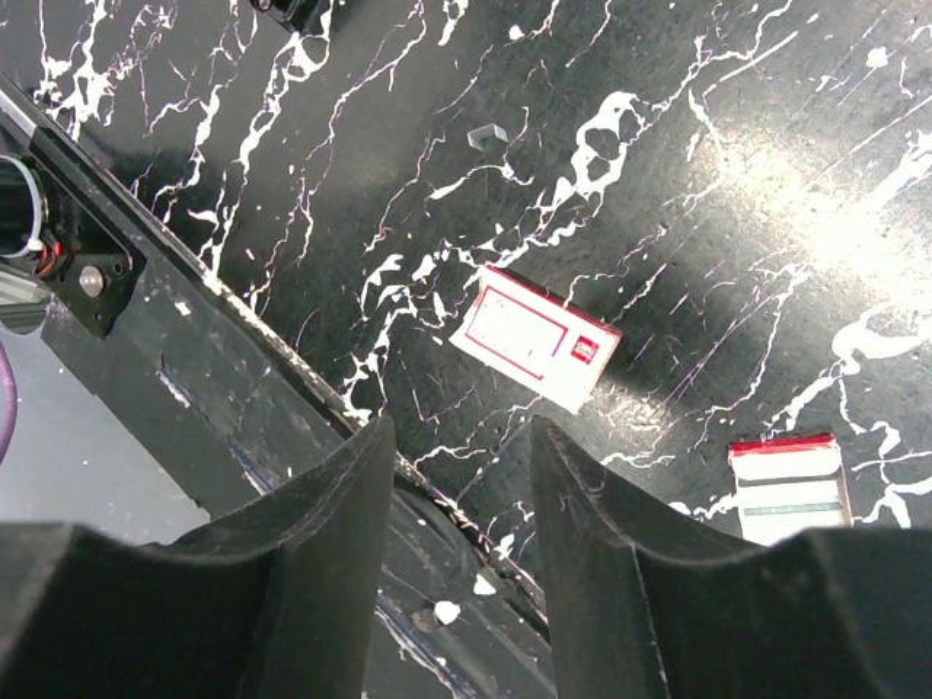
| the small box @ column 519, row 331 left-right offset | right by 0.025 metres |
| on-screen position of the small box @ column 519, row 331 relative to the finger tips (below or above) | above |
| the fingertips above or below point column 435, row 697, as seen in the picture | above |
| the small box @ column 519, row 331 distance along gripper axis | 0.092 metres |
